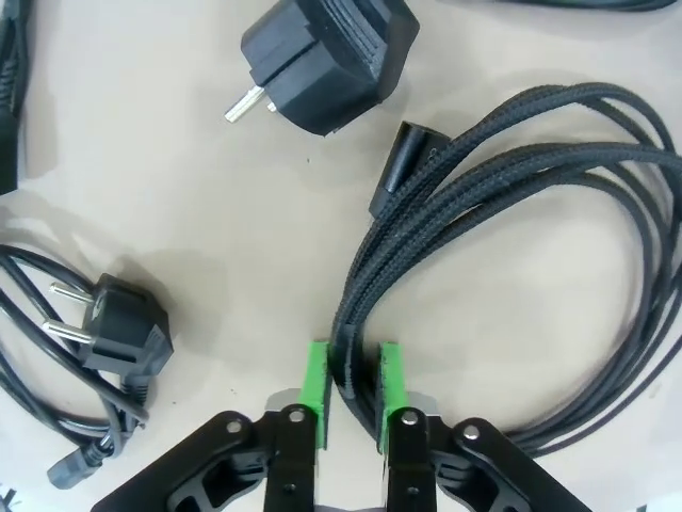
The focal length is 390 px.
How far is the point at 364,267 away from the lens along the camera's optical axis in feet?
0.395

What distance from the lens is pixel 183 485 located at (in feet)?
0.236

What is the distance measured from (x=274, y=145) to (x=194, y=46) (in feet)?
0.140

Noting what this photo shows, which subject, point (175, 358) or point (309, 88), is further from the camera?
point (175, 358)

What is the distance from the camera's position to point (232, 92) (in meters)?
0.110

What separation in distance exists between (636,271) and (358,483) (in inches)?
7.04

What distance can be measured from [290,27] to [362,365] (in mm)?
121

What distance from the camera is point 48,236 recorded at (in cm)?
13.5

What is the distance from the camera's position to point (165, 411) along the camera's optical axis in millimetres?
177

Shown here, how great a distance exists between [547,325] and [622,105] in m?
0.091

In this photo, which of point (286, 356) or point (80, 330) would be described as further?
point (286, 356)

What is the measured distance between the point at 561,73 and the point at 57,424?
32.0cm

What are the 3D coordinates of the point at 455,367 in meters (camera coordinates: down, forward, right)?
(0.043, 0.153, 0.046)

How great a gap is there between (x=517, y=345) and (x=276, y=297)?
0.325ft

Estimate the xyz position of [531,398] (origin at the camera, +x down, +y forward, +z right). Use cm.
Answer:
(6.4, 16.1, 8.7)

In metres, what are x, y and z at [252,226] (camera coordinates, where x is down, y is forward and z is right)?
(-0.012, 0.130, -0.032)

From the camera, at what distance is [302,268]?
0.446 ft

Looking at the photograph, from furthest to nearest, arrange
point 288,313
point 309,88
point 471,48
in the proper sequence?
point 288,313 > point 471,48 > point 309,88

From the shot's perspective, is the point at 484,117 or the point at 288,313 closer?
the point at 484,117

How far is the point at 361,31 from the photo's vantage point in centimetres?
7.5

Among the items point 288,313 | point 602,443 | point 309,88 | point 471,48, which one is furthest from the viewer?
point 602,443

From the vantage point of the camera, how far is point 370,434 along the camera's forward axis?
17.4 centimetres

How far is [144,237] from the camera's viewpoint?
0.133 metres
